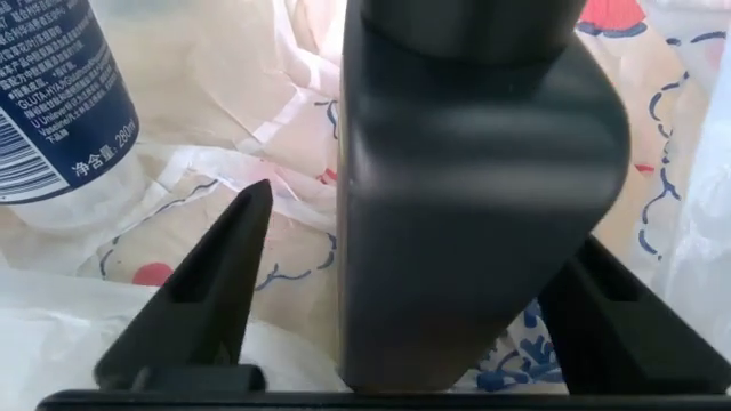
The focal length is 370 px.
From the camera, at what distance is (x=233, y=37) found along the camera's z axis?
0.212 meters

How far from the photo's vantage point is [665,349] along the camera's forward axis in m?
0.069

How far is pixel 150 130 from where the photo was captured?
175 millimetres

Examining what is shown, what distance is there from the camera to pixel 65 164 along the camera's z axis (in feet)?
0.413

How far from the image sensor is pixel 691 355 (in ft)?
0.224

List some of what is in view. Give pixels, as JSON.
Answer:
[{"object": "bottle", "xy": [468, 206]}]

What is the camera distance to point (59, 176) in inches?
4.99

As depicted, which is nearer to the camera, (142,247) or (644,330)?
(644,330)

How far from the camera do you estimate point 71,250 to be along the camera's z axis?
0.139 meters

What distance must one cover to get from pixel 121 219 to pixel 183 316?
0.103 m

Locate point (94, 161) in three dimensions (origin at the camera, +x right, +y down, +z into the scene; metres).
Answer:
(-0.097, -0.014, 0.134)

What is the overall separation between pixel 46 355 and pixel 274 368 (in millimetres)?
66

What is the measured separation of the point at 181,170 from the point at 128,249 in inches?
1.66

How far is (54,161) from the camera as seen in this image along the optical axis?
12.3cm

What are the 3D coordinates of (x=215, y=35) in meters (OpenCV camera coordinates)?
(-0.082, -0.091, 0.206)

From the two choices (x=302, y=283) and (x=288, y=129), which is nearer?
(x=302, y=283)

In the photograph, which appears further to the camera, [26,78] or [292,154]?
[292,154]

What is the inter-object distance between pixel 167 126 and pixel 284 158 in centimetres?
5.7
